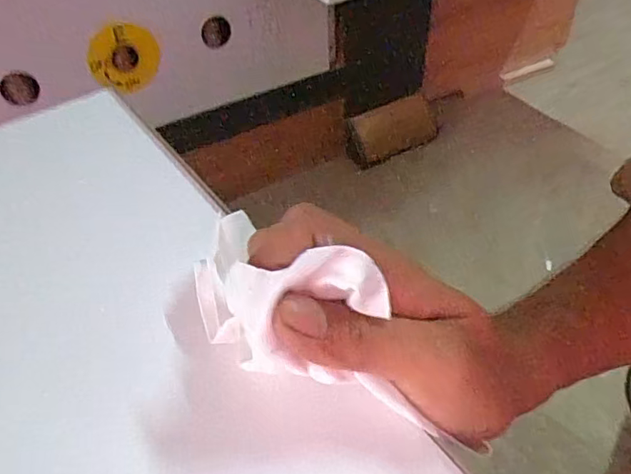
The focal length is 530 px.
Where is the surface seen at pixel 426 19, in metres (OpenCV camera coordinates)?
(0.226, -0.443, 1.079)

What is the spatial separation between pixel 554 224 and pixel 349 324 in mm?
865

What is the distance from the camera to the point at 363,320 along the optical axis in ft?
0.601

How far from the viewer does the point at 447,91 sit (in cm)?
127.4

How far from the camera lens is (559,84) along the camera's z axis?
48.61 inches

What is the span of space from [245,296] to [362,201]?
0.806 m

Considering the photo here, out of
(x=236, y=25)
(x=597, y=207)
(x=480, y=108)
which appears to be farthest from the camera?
(x=480, y=108)

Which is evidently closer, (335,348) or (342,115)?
(335,348)

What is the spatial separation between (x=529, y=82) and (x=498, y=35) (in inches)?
5.33

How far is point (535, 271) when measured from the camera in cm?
89.9

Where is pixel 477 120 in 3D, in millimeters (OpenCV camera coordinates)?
(346, -249, 1128)

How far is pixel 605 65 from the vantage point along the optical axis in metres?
1.277

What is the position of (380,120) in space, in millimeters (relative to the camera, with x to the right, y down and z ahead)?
(129, -228, 1044)

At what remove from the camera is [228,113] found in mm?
936

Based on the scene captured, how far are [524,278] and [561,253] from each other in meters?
0.079

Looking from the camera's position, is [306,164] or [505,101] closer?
[306,164]

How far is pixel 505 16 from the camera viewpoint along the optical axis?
3.843ft

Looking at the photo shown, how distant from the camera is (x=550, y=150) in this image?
3.531 feet

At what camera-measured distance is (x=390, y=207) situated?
0.960 meters

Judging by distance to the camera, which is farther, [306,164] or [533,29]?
[533,29]

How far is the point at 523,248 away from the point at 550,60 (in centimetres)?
60.6

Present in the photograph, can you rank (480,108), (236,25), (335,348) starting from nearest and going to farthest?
(335,348) < (236,25) < (480,108)

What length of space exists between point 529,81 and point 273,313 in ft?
4.099
